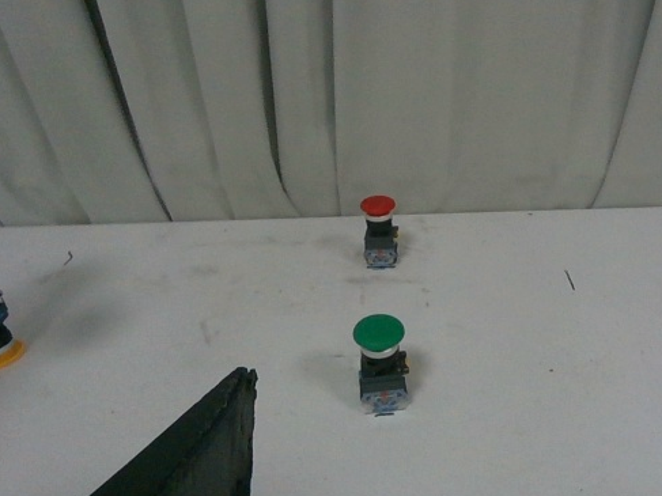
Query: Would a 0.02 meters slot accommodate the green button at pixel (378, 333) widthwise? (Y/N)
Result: N
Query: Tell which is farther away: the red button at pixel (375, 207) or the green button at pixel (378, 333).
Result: the red button
